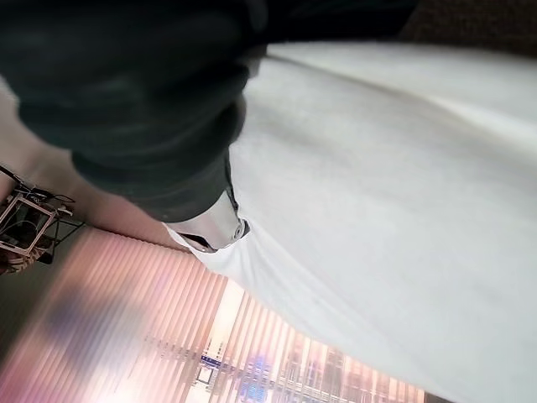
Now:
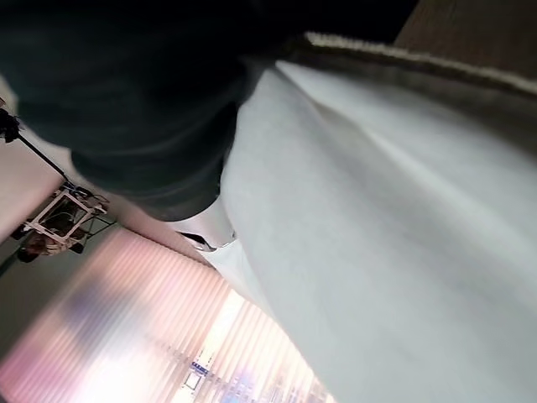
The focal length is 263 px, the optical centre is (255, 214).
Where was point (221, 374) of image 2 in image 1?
[234, 363]
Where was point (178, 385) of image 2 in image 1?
[190, 383]
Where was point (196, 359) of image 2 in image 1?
[205, 353]
